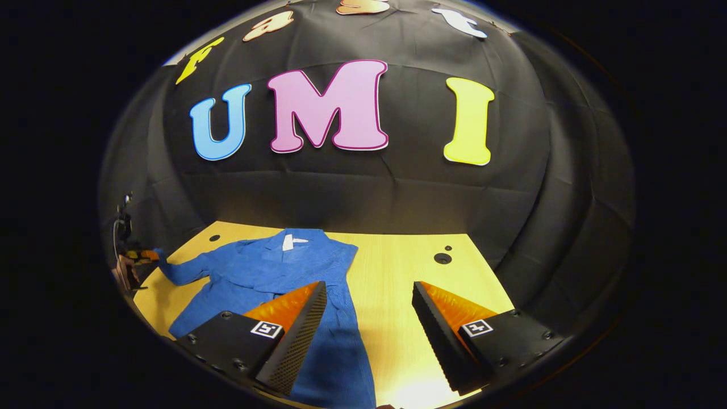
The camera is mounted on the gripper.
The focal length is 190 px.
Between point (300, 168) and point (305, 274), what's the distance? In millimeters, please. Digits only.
347
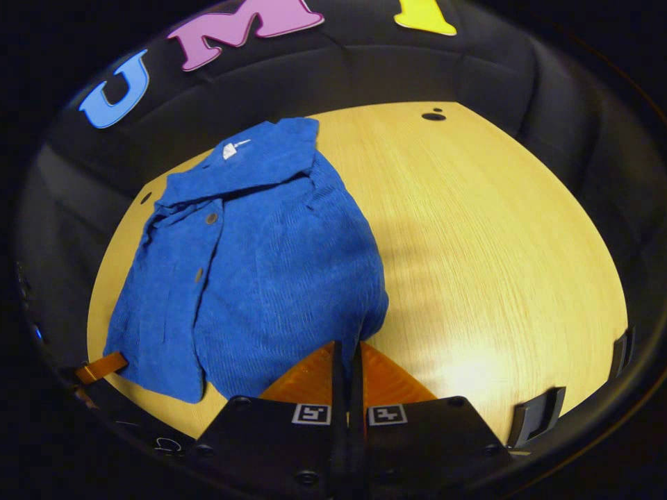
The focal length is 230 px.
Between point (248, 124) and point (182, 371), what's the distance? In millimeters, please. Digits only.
648
